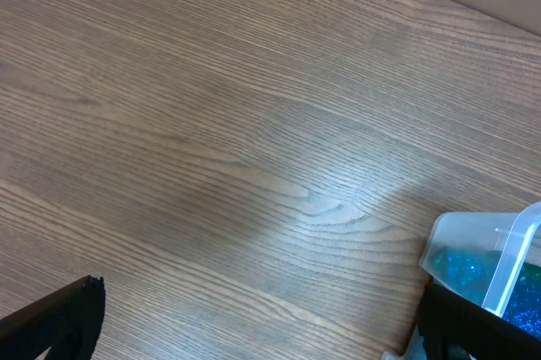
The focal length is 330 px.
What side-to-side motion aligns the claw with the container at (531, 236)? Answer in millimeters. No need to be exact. right: 187
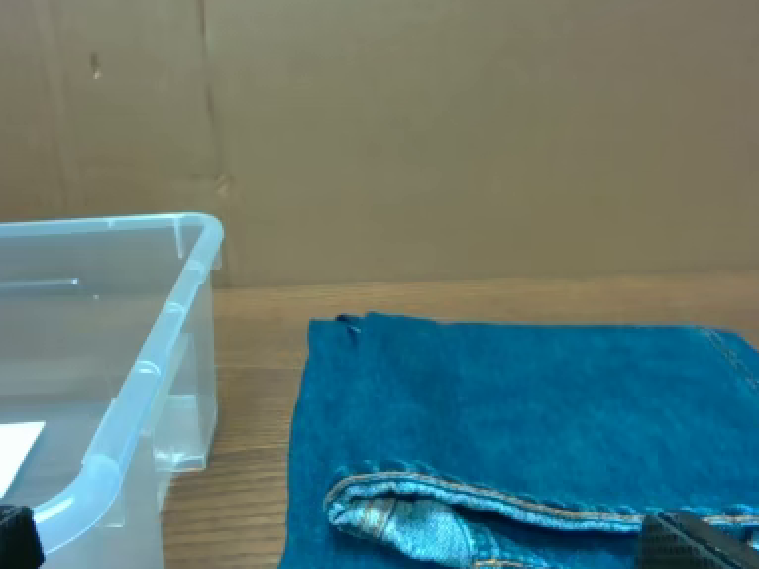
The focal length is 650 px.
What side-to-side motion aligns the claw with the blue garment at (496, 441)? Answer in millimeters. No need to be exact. right: 82
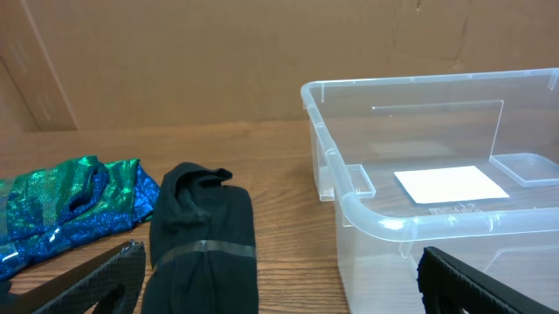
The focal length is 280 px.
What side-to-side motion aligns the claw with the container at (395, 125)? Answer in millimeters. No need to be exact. right: 162
